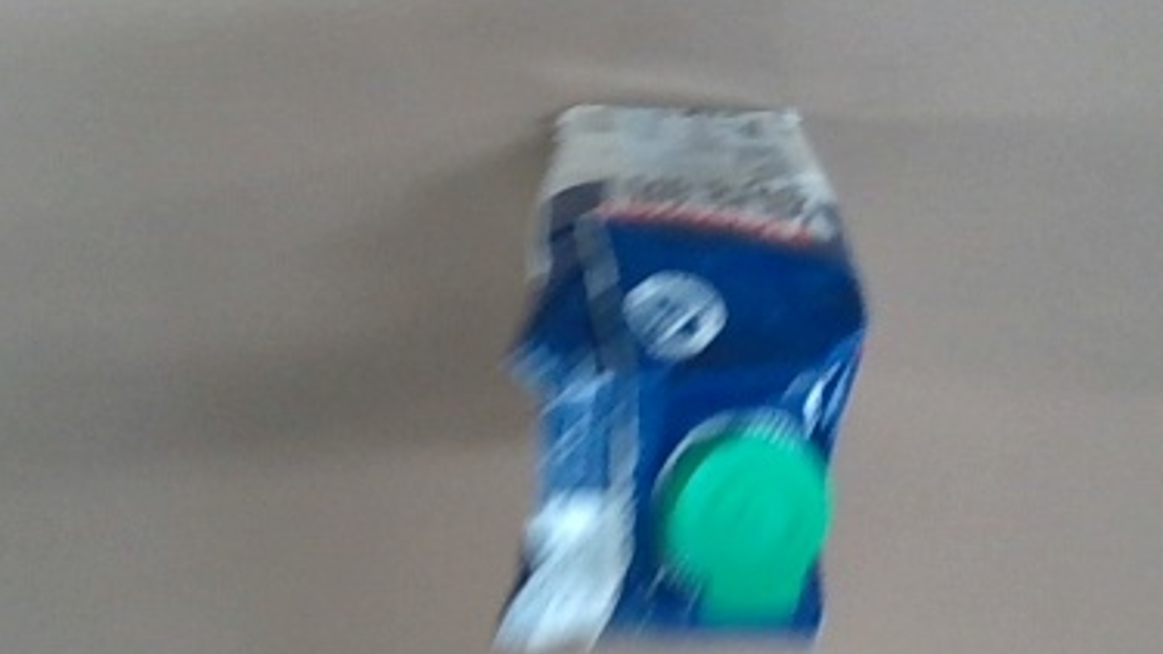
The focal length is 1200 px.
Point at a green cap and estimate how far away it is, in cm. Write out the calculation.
Location: (739, 506)
Opposite edges: (742, 432), (742, 621)
Size in the image = 621 - 432 = 189 px
Real size ~ 3.7 cm
Depth = focal length * real size / size in the image = 1200 * 3.7 / 189 = 23.5 cm
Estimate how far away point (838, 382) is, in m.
0.230
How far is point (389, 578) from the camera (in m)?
0.477
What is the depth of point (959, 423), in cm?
43.4
